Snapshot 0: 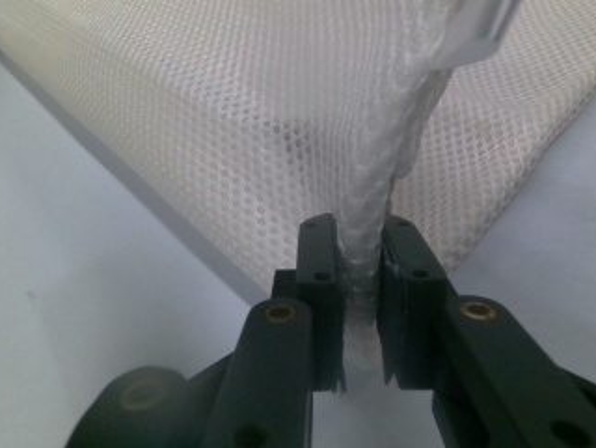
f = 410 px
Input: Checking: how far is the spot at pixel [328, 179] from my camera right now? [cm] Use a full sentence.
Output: By my estimate, the spot at pixel [328, 179] is 13.9cm from the camera.
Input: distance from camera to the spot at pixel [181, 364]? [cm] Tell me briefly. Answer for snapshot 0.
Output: The camera depth at the spot at pixel [181, 364] is 13.8cm.
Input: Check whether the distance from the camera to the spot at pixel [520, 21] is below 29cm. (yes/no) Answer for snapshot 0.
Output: Yes.
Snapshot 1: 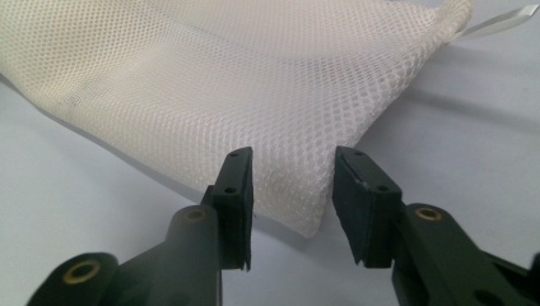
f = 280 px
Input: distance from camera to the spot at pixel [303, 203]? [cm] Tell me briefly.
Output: The depth of the spot at pixel [303, 203] is 10.9cm.
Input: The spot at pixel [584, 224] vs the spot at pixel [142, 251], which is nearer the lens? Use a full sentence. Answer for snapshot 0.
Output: From the camera's viewpoint, the closer of the spot at pixel [584, 224] and the spot at pixel [142, 251] is the spot at pixel [584, 224].
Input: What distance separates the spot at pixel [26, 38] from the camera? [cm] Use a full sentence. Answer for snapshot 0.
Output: The spot at pixel [26, 38] has a depth from the camera of 25.6cm.
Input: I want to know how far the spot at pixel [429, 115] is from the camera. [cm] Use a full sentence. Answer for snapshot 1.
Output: Measured from the camera, the spot at pixel [429, 115] is 15.6cm away.
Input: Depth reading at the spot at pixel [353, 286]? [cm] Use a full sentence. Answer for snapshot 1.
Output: In camera coordinates, the spot at pixel [353, 286] has a depth of 12.1cm.
